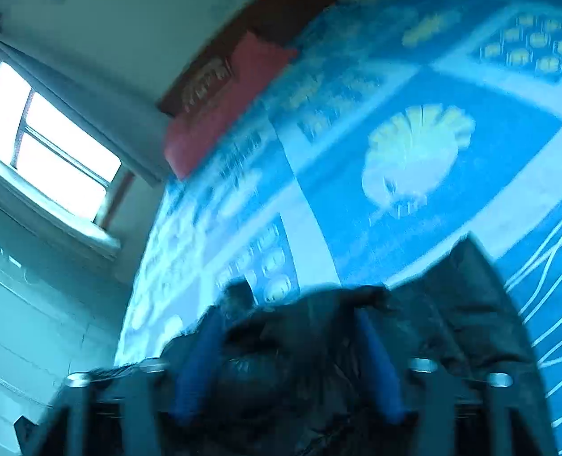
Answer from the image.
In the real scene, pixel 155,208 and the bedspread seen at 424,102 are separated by 192.1cm, point to point.
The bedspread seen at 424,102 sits 25.3cm from the camera.
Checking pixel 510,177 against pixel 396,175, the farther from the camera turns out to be pixel 396,175.
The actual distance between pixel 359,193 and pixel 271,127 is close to 40.8cm.
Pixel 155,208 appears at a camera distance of 184.8cm.
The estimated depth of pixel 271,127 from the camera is 60.7cm.
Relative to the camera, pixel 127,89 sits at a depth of 130.5cm.
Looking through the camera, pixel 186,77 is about 132.2cm away.
